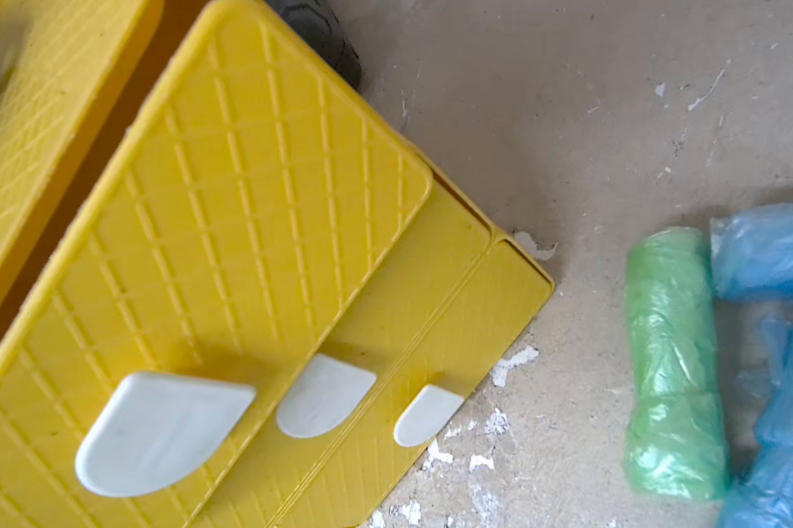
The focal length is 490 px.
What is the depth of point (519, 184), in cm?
30.9
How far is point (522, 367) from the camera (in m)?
0.28
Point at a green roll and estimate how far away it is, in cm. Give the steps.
Location: (677, 451)
Endpoints: (676, 228), (676, 495)
Apparent span = 495 − 228 = 267 px
Real span ≈ 10.5 cm
Distance from the camera = focal length × real span / apparent span = 490 × 10.5 / 267 = 19.3 cm
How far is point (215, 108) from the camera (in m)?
0.10
